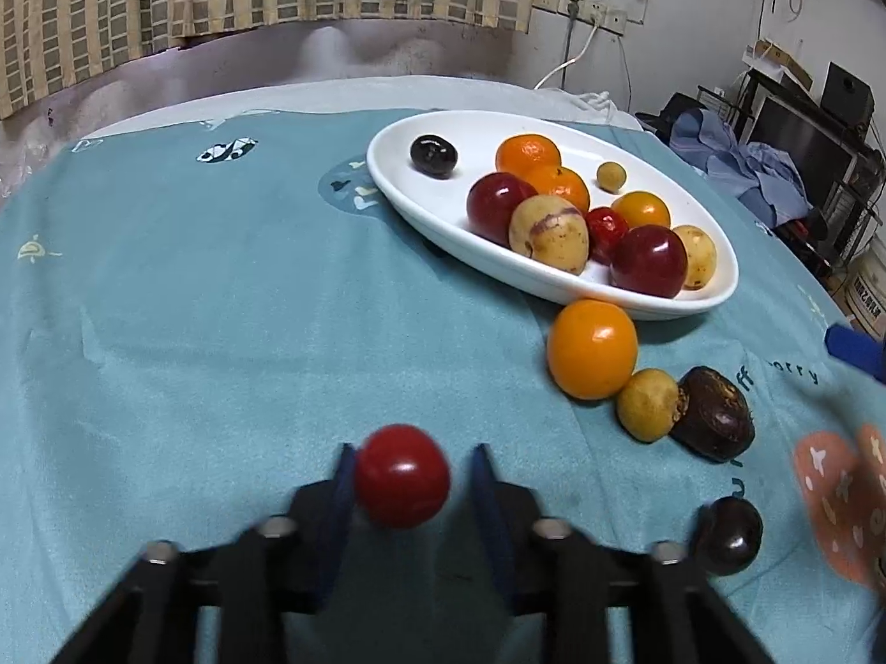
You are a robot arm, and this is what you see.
Keeping the camera still, which direction would the small yellow fruit at (648,403) have to move to be centred left-to-right in the image? Answer left or right. left
Which side is the brown fruit at (712,421) on compared to the teal patterned cloth at (189,305) in the image, right or left? right
From the camera's viewpoint, does the brown fruit at (712,421) sit closer or farther than the white plate at (412,173)? closer
Across the image, toward the small yellow fruit at (648,403), which way does the small red fruit at (401,483) need to go? Left or right? right
which way does the teal patterned cloth at (189,305) need to move to get to the white plate at (412,173)? left or right? right
is the white plate at (412,173) down or up from the small red fruit at (401,483) in the photo? one word answer up
The small yellow fruit at (648,403) is where the white plate at (412,173) needs to go. Does it have to move closer to the camera or farther from the camera? closer
